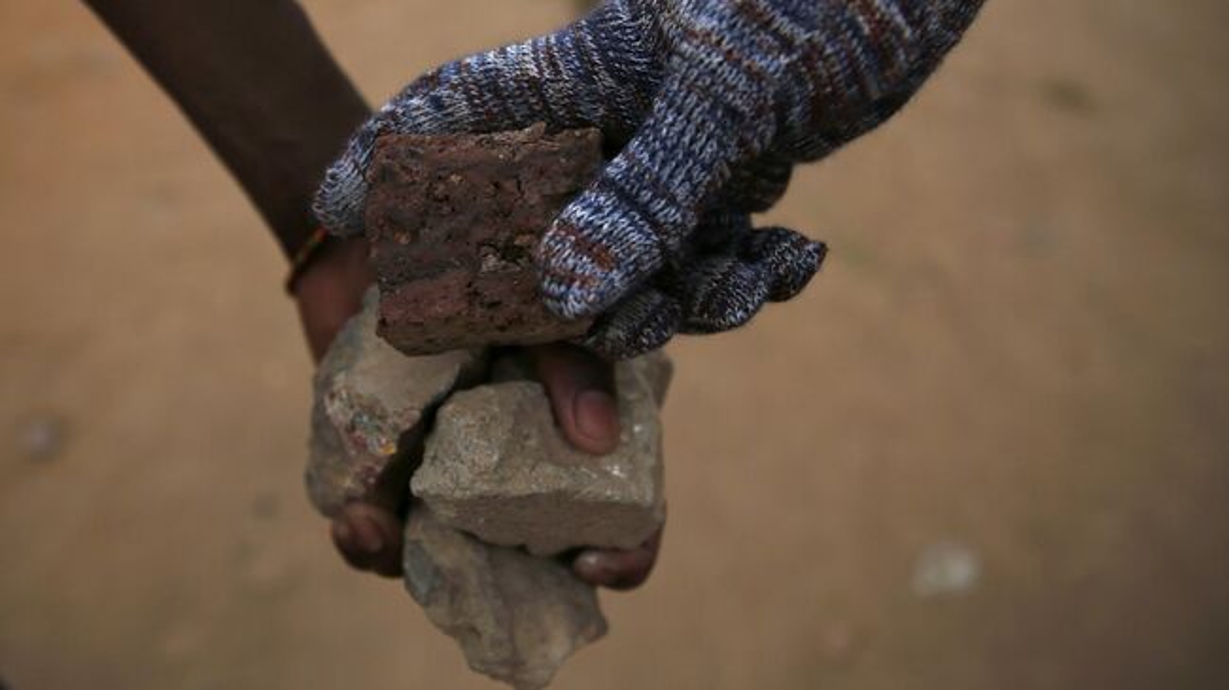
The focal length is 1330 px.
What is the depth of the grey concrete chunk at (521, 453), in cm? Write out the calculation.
Opposite edges: (409, 481), (662, 479)
True size ~ 10.4 cm
Size in the image = sqrt((662 - 409)**2 + (481 - 479)**2) = 253 px
Distance = focal length * true size / size in the image = 1330 * 10.4 / 253 = 54.7 cm
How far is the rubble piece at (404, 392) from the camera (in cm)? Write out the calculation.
Opposite edges: (437, 354), (327, 517)
True size ~ 8.3 cm
Size in the image = sqrt((437 - 327)**2 + (517 - 354)**2) = 197 px
Distance = focal length * true size / size in the image = 1330 * 8.3 / 197 = 56.0 cm
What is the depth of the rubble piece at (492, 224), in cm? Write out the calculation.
Opposite edges: (370, 168), (600, 168)
True size ~ 8.5 cm
Size in the image = 600 - 370 = 230 px
Distance = focal length * true size / size in the image = 1330 * 8.5 / 230 = 49.2 cm
